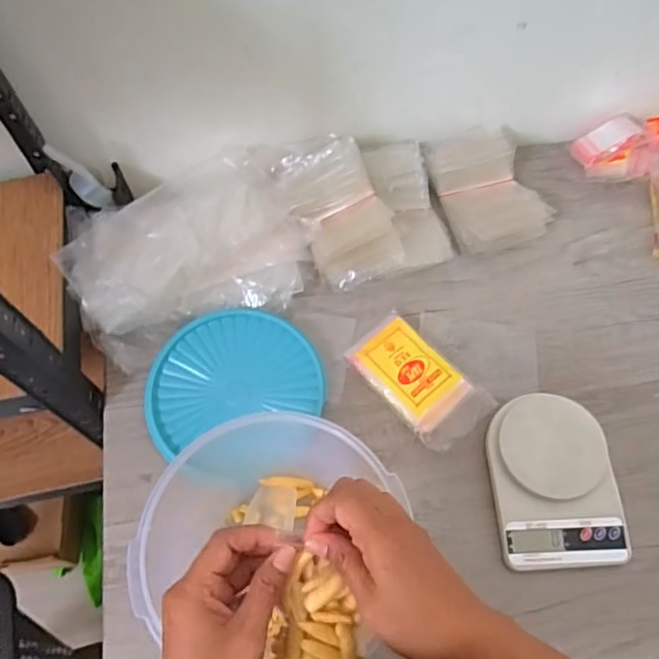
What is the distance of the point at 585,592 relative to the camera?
616mm

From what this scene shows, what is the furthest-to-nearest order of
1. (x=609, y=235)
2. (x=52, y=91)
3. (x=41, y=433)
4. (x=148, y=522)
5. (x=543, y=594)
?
1. (x=41, y=433)
2. (x=609, y=235)
3. (x=52, y=91)
4. (x=543, y=594)
5. (x=148, y=522)

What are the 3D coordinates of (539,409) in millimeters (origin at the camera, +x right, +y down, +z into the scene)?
(233, 89, 660)

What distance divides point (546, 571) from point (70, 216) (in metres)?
0.68

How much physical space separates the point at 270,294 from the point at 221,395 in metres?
0.14

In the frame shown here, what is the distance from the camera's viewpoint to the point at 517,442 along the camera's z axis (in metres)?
0.65

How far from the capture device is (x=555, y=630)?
23.63 inches

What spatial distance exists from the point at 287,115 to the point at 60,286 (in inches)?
14.01

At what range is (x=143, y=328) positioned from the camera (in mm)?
723

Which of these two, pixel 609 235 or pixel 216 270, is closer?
pixel 216 270

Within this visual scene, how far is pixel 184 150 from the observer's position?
78.3 cm

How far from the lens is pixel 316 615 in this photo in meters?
0.39

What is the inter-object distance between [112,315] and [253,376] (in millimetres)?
177

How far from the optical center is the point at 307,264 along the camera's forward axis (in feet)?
2.52

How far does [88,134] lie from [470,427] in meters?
0.58

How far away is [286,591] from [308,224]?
48.9 centimetres

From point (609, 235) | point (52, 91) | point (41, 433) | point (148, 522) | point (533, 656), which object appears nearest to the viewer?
point (533, 656)

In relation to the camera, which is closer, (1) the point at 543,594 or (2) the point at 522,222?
(1) the point at 543,594

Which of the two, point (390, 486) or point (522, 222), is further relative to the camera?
point (522, 222)

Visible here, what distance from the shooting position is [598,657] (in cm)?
58.8

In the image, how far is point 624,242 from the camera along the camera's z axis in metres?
0.80

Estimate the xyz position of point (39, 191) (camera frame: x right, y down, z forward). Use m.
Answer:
(-0.357, -0.170, 0.734)

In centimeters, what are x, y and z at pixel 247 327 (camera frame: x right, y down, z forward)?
(-10.1, -0.2, 73.7)
